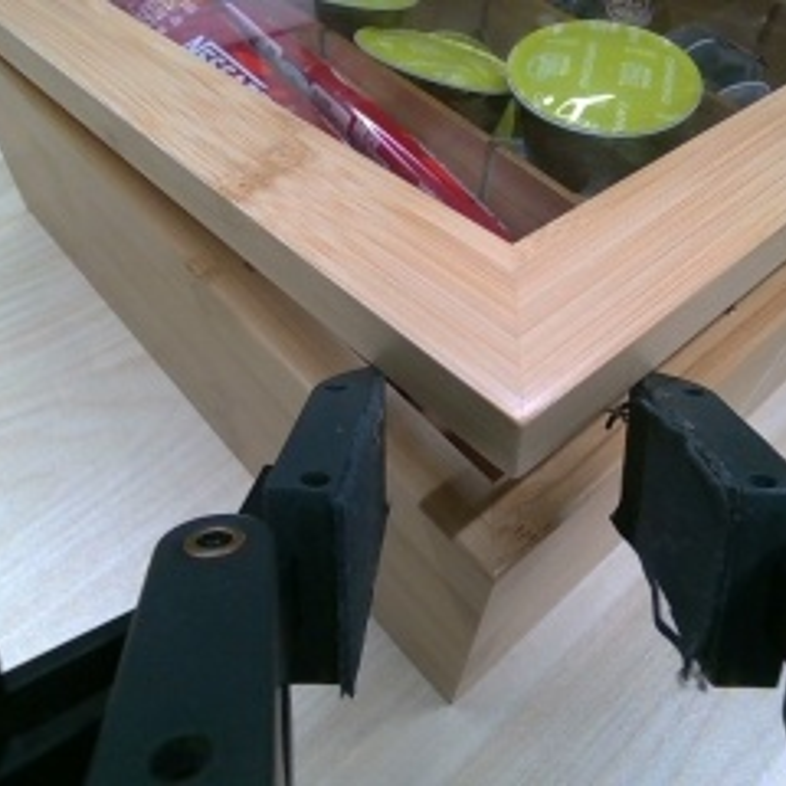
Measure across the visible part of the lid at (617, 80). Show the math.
Actual size ≈ 5.2 cm
Edges: (508, 59), (698, 97)
Size in the image = √((698 − 508)² + (97 − 59)²) = 194 px
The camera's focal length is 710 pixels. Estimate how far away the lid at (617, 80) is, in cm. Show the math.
Depth = focal length × actual size ÷ size in the image = 710 × 5.2 ÷ 194 = 19.0 cm
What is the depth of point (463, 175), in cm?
18.0
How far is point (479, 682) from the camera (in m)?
0.170
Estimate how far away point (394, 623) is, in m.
0.166
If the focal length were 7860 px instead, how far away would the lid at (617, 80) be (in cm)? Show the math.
Depth = focal length × actual size ÷ size in the image = 7860 × 5.2 ÷ 194 = 210.7 cm
